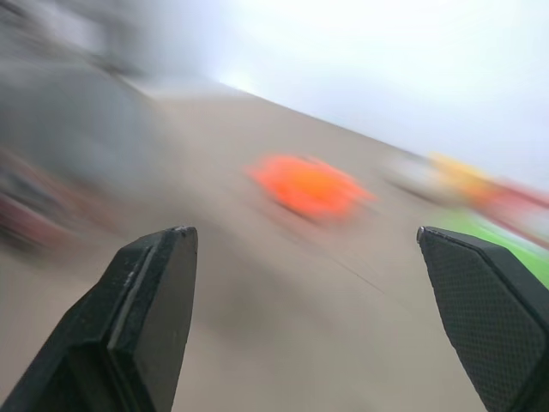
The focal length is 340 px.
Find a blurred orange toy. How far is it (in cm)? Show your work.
Pixel: (310, 187)
Edges: (296, 213), (322, 162)
Size in pixels = √((322 - 296)² + (213 - 162)²) = 57 px
True size ≈ 6.2 cm
Depth = focal length · true size / size in pixels = 340 · 6.2 / 57 = 37.0 cm
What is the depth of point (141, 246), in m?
0.075
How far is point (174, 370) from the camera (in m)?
0.073
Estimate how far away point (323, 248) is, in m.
0.309
